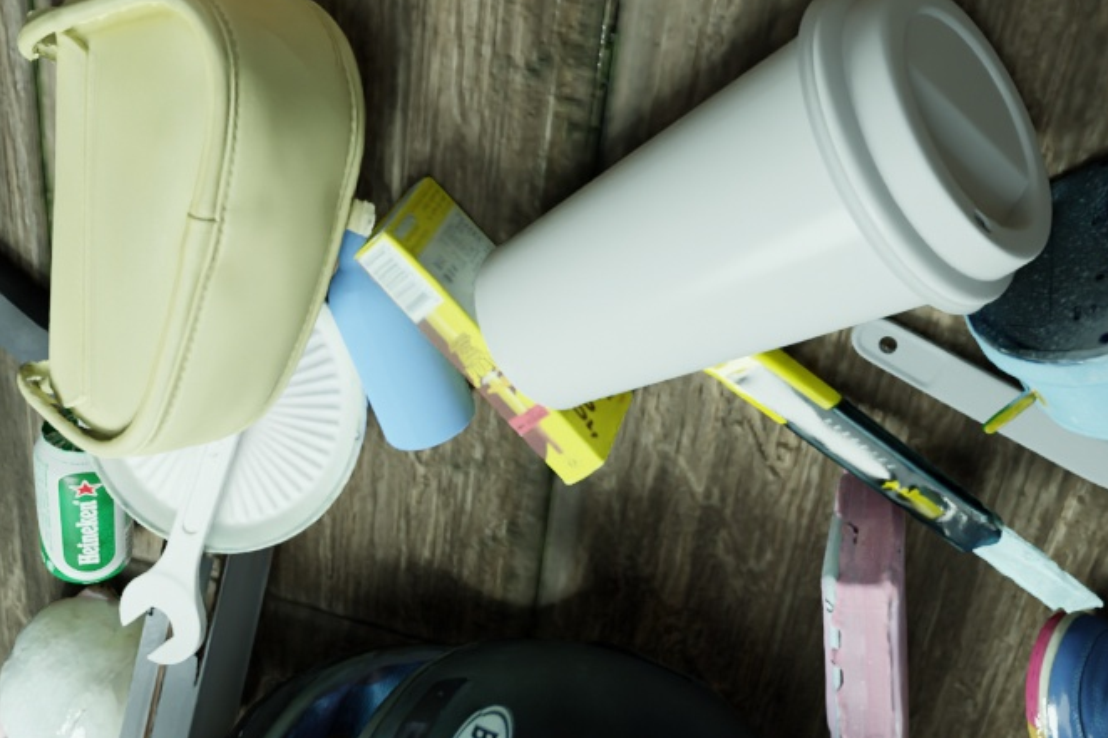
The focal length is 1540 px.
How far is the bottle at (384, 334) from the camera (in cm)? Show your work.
Opposite edges: (351, 206), (468, 425)
True span: about 12.0 cm
Apparent span = sqrt((468 - 351)^2 + (425 - 206)^2) = 248 px
Distance = focal length * true span / apparent span = 1540 * 12.0 / 248 = 74.5 cm
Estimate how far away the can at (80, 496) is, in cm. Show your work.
Opposite edges: (50, 425), (66, 583)
True span: about 9.0 cm
Apparent span = sqrt((66 - 50)^2 + (583 - 425)^2) = 159 px
Distance = focal length * true span / apparent span = 1540 * 9.0 / 159 = 87.2 cm
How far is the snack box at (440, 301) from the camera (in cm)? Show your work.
Opposite edges: (389, 212), (608, 454)
True span: about 15.3 cm
Apparent span = sqrt((608 - 389)^2 + (454 - 212)^2) = 326 px
Distance = focal length * true span / apparent span = 1540 * 15.3 / 326 = 72.3 cm
